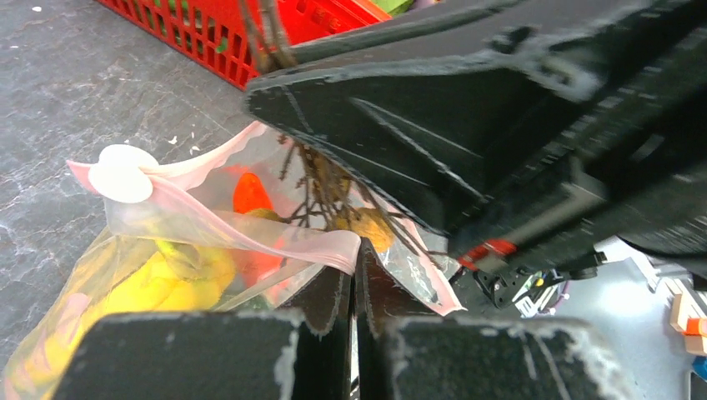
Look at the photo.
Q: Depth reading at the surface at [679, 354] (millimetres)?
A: The distance from the camera to the surface at [679, 354] is 679 millimeters.
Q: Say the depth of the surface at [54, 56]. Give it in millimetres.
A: The z-distance from the camera to the surface at [54, 56] is 389 millimeters.
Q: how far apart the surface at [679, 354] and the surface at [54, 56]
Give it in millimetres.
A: The estimated distance from the surface at [54, 56] to the surface at [679, 354] is 1082 millimeters.
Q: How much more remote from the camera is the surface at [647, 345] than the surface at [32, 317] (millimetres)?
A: The distance from the camera to the surface at [647, 345] exceeds that to the surface at [32, 317] by 332 millimeters.
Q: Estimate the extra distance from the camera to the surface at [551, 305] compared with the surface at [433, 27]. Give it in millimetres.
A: Subtracting the depth of the surface at [433, 27] from that of the surface at [551, 305] gives 482 millimeters.
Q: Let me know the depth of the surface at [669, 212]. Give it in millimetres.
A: The distance between the camera and the surface at [669, 212] comes out to 77 millimeters.
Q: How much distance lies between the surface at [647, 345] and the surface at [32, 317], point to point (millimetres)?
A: As the crow flies, the surface at [647, 345] to the surface at [32, 317] is 897 millimeters.
